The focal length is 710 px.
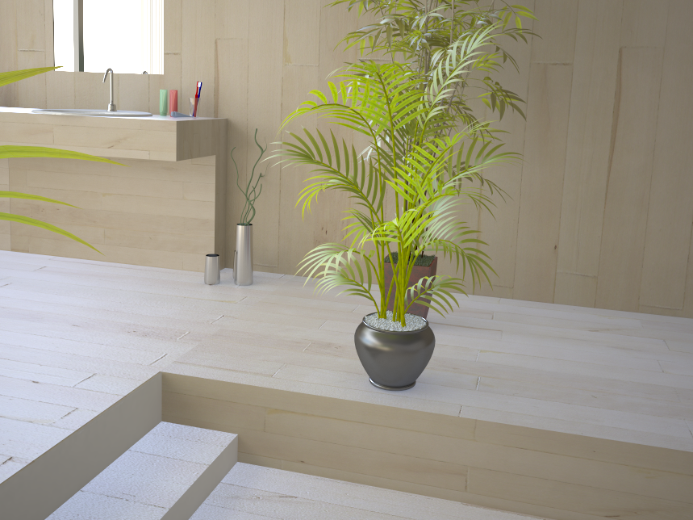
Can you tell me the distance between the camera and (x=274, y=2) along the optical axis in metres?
3.37

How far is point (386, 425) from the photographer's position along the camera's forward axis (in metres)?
2.19

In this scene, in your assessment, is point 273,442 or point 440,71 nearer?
point 440,71

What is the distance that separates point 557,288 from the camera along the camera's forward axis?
3.32m

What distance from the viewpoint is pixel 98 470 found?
2.06m

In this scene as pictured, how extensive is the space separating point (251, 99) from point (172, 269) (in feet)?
3.13

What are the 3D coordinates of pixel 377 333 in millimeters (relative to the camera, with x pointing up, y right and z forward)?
(-225, 94, 2217)

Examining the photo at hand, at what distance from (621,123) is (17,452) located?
8.59 feet

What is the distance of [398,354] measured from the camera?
2189 millimetres

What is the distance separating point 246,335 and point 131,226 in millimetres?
1277

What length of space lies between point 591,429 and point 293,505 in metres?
0.88

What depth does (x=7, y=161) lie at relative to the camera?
12.4 ft

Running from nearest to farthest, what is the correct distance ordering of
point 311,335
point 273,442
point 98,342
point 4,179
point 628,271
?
1. point 273,442
2. point 98,342
3. point 311,335
4. point 628,271
5. point 4,179

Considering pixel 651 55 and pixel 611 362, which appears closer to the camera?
pixel 611 362

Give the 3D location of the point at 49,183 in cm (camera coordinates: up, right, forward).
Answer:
(40, -157, 375)

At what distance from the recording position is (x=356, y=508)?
6.99ft

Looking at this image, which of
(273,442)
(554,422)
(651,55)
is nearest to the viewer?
(554,422)

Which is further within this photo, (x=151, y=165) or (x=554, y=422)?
(x=151, y=165)

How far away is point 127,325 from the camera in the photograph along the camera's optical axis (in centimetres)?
279

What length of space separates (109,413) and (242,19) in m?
2.11

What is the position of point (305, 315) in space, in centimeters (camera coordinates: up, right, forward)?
(-23, -17, 301)

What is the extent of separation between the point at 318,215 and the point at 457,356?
48.0 inches

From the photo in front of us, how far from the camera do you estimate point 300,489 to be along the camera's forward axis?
87.1 inches
